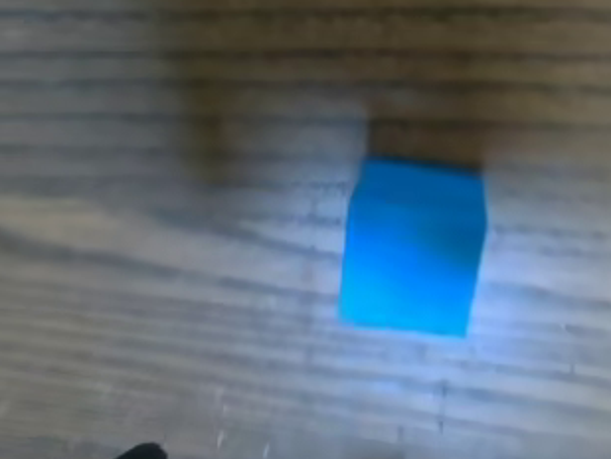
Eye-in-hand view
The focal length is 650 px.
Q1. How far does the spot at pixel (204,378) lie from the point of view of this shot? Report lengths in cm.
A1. 17.3

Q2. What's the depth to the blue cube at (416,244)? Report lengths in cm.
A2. 12.1

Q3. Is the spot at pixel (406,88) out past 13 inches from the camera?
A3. No.

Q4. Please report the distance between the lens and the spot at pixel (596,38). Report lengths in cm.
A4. 12.7

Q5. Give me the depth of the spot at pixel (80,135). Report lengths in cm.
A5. 15.8

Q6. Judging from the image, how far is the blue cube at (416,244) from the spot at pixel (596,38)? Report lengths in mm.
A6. 57

